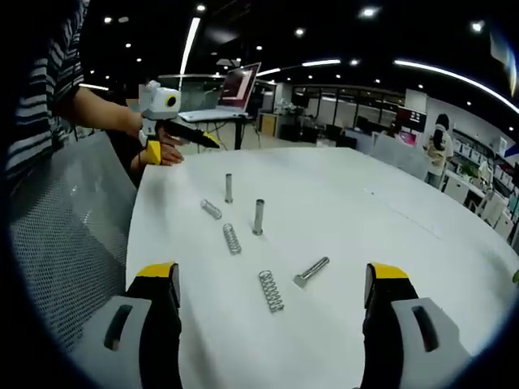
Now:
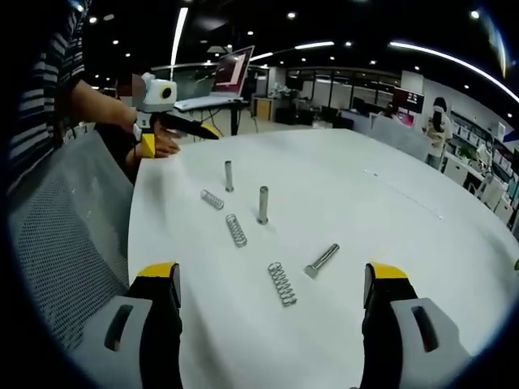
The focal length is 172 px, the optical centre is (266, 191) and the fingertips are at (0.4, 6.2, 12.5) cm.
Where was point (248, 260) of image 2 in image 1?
[241, 268]
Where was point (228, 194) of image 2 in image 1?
[227, 205]
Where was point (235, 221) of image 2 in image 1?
[231, 230]
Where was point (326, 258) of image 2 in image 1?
[315, 270]
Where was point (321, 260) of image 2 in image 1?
[310, 271]
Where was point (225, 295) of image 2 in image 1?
[217, 298]
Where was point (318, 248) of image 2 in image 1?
[309, 260]
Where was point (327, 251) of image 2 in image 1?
[317, 263]
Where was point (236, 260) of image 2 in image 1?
[230, 267]
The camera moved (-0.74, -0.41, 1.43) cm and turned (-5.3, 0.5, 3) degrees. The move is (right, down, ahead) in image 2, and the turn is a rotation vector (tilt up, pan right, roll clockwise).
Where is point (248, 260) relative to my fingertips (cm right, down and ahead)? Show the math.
Match in image 1: (241, 268)
Lens distortion: too large to triangulate
Estimated depth ≈ 19.3 cm
Right of the camera ≈ -2.1 cm
Down from the camera ≈ 8.3 cm
From the fingertips = (right, down, depth) − fingertips = (-2.1, 8.3, 19.3) − (0.4, 6.2, 12.5) = (-2.5, 2.1, 6.8) cm
If I closed now, would that point be between the fingertips? no
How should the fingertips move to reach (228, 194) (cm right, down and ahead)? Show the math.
Match in image 1: (227, 205)
Lens distortion: small
Corrected for the turn = (227, 205) rotated by (5.3, -0.5, -3) degrees = (226, 191)
Parallax in y = 191 − 194 = -3 px, too small to triangulate
Estimated depth ≈ 31.1 cm
Right of the camera = (x − centre x) × depth / focal length = (228 − 266) × 31.1 / 172 = -6.9 cm
Down from the camera = (y − centre y) × depth / focal length = (194 − 191) × 31.1 / 172 = 0.5 cm
From the fingertips = (right, down, depth) − fingertips = (-6.9, 0.5, 31.1) − (0.4, 6.2, 12.5) = (-7.3, -5.7, 18.6) cm
If I closed now, would that point be between the fingertips? no
